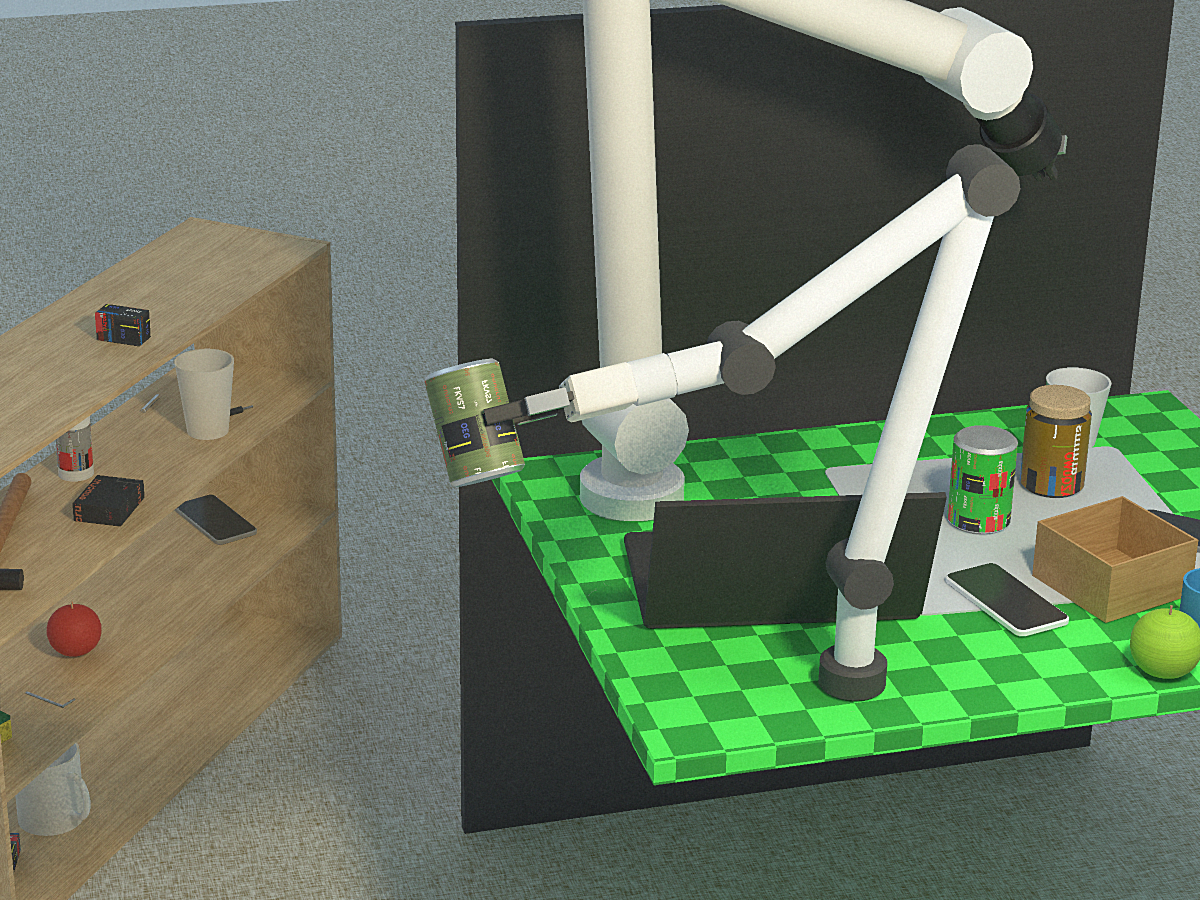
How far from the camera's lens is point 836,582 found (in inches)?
107.93

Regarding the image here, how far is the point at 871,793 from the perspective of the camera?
12.333 feet

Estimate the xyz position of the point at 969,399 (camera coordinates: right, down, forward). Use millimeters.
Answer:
(494, -68, 3570)

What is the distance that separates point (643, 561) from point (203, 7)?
4465 millimetres

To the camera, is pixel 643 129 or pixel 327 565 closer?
pixel 643 129

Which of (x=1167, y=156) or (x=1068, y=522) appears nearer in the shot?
(x=1068, y=522)

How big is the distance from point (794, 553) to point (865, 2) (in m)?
0.623

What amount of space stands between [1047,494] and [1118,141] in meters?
0.542

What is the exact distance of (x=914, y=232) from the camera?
8.435ft

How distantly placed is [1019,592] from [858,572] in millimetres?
334

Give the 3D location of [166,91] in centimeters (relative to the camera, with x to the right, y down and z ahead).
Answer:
(-105.5, -87.3, 650.0)

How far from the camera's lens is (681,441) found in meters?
3.117

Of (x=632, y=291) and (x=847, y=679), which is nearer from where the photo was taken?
(x=847, y=679)

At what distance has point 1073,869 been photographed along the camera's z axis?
11.810 ft

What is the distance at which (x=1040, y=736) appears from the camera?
151.52 inches

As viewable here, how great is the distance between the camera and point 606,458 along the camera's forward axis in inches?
123.70

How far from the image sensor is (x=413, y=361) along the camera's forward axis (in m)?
5.075

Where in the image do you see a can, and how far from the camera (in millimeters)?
[982,479], 3080 millimeters
